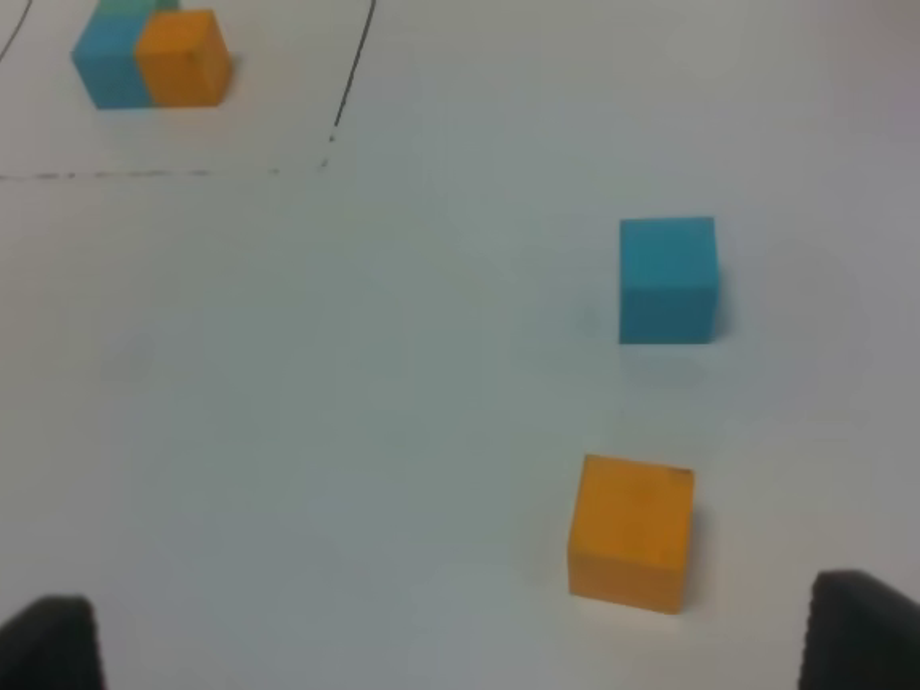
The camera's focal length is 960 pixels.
(1) Sorting detections by x ascending, would the blue block at 669,255 come before or after an object sitting exactly at the image centre? Format: JSON
Solution: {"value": "after"}
(2) Would shifting the gripper slightly leftward, as seen by the camera, bring it nearer to the orange block at 634,505? Format: JSON
Solution: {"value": "no"}
(3) If this photo were placed immediately to the right of another photo, would the orange block at 634,505 be closer to the join than to this photo's outer edge? Format: JSON
Solution: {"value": "no"}
